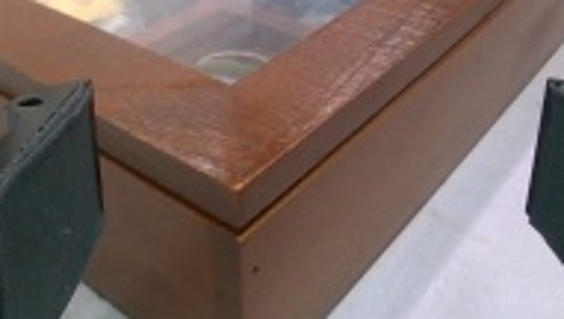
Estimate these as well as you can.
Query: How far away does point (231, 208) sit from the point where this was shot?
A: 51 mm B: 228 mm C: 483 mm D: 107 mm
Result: D
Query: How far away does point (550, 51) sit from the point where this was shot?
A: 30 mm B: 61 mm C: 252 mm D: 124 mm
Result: C
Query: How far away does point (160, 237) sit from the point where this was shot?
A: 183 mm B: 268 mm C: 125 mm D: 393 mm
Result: C
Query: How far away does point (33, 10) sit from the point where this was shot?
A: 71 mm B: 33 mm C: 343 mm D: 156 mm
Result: D
